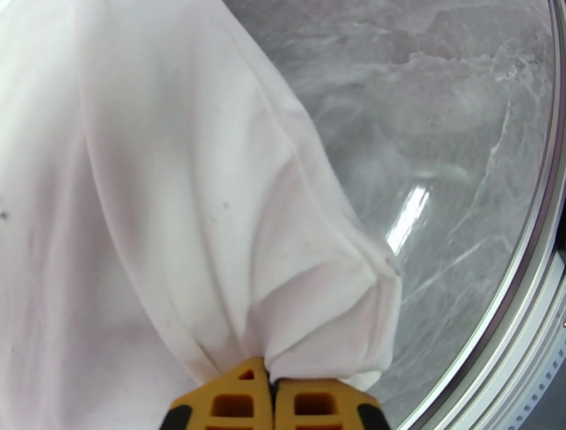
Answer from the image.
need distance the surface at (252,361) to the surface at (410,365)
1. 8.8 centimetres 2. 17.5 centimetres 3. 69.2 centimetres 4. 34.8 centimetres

1

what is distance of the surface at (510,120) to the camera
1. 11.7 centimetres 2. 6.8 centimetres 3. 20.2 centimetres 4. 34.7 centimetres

1

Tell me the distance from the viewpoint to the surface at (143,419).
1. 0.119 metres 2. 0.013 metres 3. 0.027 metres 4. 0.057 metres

1

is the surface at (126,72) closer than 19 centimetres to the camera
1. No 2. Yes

2

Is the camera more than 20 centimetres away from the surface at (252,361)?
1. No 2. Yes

1

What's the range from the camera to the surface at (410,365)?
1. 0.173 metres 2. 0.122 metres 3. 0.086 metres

2

